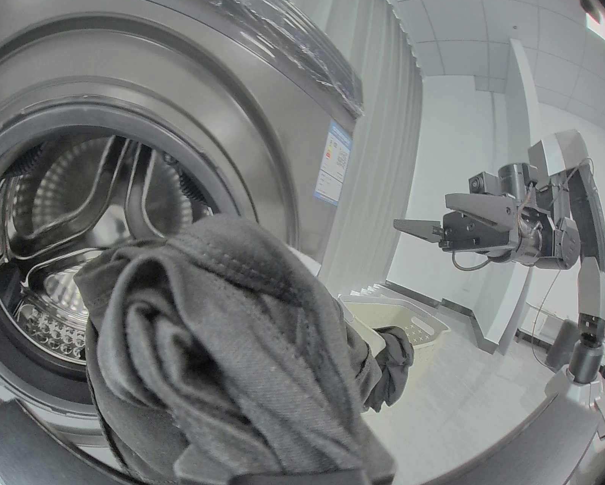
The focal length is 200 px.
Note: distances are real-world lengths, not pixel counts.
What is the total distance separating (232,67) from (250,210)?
0.460 ft

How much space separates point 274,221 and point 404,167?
2111 mm

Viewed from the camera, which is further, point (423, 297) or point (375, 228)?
point (423, 297)

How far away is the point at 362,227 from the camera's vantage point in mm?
1418

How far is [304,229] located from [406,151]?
81.98 inches

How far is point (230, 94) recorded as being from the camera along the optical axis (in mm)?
142

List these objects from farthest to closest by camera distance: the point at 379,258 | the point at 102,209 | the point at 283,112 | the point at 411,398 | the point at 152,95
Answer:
the point at 379,258, the point at 411,398, the point at 102,209, the point at 283,112, the point at 152,95

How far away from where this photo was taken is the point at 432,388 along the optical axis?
69.5 centimetres

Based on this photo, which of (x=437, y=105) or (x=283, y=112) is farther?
(x=437, y=105)

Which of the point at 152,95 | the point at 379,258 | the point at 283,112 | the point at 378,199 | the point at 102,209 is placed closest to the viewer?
the point at 152,95

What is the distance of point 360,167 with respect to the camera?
1.165 m

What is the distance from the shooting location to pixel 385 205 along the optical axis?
1.645 metres

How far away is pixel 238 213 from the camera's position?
0.609 feet

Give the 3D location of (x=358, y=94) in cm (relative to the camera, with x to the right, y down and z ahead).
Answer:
(9.4, -23.3, 26.5)

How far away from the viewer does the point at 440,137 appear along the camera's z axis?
1999 millimetres

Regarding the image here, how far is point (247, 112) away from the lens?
16.0cm

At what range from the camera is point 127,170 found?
28.1cm

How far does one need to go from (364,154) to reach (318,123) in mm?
1086

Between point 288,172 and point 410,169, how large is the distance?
2.349 m

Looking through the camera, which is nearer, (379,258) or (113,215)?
(113,215)

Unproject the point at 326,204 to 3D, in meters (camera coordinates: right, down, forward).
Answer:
(0.036, -0.056, 0.285)

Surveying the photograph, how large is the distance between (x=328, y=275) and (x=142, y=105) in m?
1.203

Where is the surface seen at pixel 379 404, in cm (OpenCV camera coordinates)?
(20.3, 40.0, 39.3)
